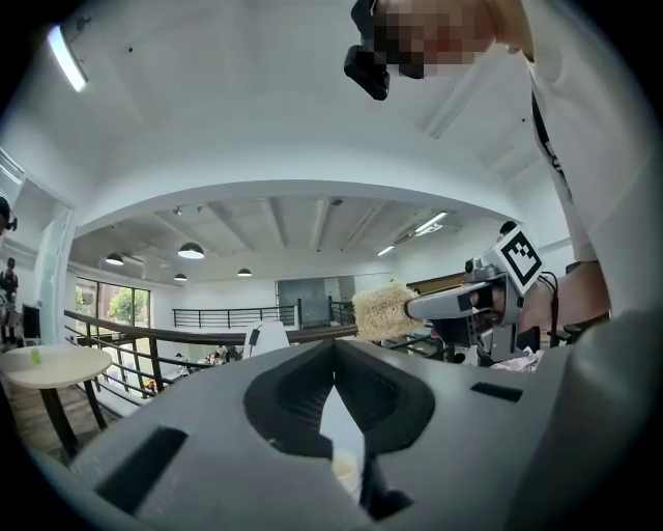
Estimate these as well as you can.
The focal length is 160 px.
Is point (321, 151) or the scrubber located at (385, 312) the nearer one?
The scrubber located at (385, 312).
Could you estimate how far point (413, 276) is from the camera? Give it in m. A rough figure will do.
Around 6.21 metres.
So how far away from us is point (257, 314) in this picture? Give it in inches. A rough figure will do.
Around 233 inches.
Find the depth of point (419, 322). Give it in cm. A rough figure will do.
Around 18 centimetres.
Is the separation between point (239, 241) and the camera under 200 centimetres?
No.
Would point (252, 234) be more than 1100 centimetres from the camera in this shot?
No.
